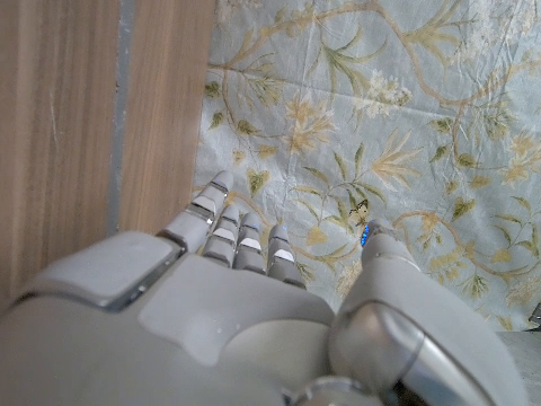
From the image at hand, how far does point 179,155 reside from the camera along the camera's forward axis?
0.38 meters

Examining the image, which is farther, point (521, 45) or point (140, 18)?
point (521, 45)

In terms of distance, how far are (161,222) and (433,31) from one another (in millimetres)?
520

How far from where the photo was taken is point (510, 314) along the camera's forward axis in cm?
59.7

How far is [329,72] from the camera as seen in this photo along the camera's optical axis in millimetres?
447

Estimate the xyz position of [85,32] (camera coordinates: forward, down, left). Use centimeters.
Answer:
(17.0, -10.3, 12.1)

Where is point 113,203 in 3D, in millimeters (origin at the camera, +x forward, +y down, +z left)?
(230, 1, 142)

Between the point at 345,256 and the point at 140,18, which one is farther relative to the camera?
the point at 345,256

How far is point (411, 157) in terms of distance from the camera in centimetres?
48.2

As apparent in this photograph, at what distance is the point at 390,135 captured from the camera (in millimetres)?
472

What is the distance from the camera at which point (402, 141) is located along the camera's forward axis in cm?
47.4

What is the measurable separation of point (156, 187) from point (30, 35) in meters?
0.19

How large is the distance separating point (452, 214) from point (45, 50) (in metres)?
0.64

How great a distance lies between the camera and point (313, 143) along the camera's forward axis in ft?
1.57

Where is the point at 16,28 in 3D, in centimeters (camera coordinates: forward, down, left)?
(12.8, -7.8, 12.4)

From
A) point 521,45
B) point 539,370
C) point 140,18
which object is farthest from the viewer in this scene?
point 539,370

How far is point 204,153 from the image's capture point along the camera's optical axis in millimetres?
482

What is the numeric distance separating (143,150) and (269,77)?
27.5 centimetres

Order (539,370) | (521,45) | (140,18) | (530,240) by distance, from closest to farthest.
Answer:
(140,18) < (521,45) < (530,240) < (539,370)

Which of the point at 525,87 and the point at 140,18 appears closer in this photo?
the point at 140,18

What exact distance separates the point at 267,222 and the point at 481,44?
47.0 centimetres

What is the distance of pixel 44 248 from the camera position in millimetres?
161

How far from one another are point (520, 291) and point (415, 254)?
294 millimetres
